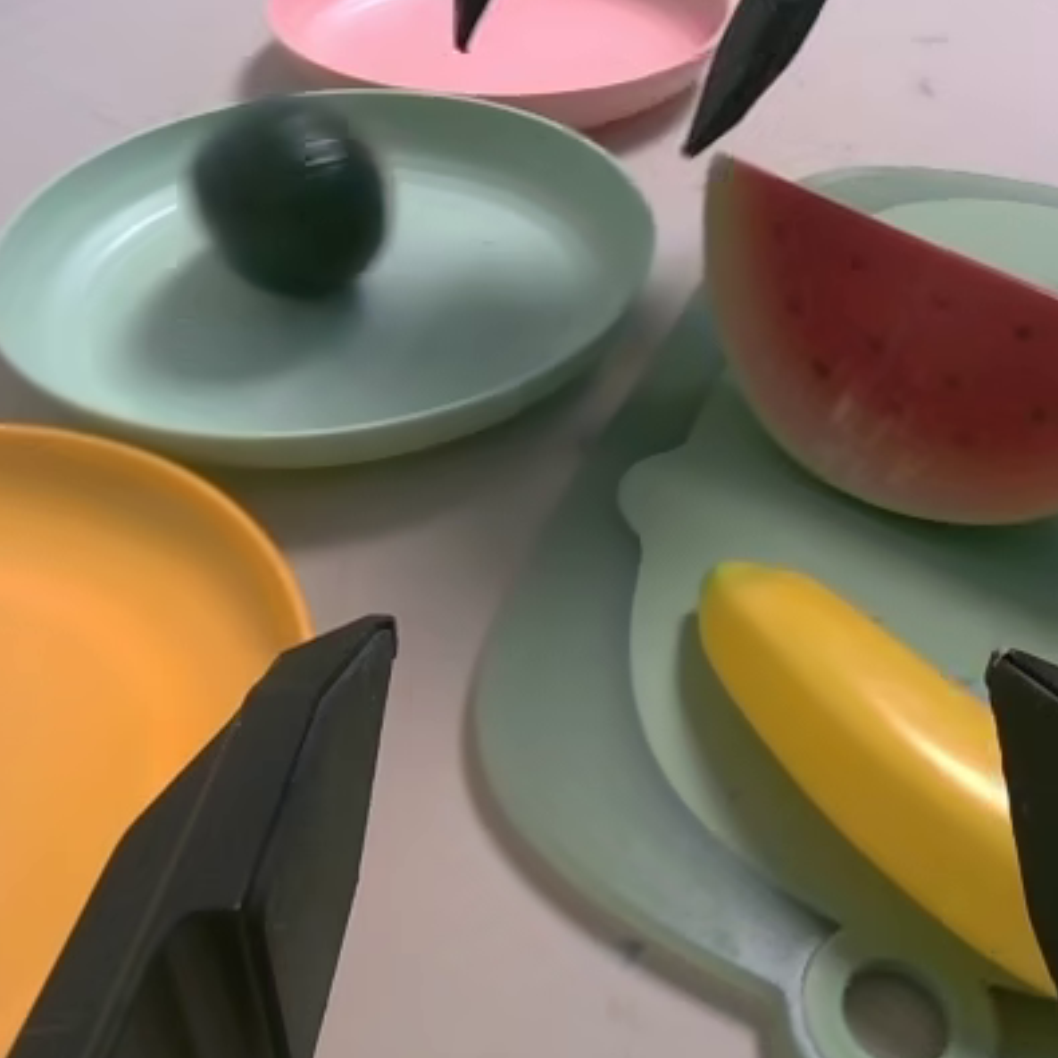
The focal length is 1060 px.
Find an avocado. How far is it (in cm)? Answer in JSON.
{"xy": [293, 199], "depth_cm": 29.2}
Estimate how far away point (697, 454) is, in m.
0.290
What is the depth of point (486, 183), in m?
0.379
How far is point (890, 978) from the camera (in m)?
0.193
